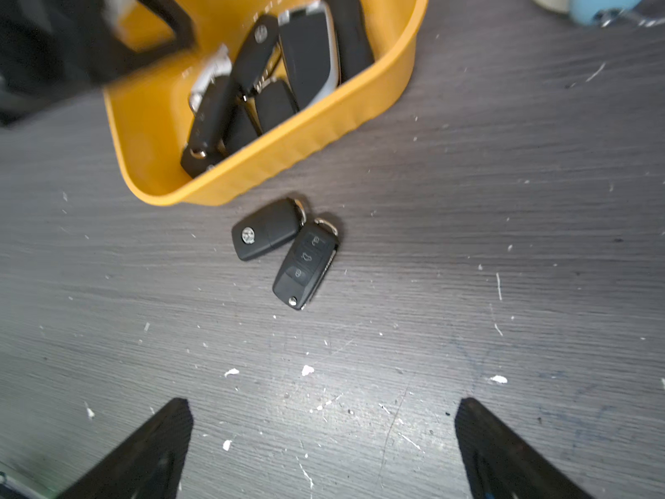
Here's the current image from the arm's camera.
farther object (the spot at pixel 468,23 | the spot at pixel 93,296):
spot at pixel 93,296
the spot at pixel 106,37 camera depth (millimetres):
122
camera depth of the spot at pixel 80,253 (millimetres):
360
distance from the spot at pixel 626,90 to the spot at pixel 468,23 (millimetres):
106
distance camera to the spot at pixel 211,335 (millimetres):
274
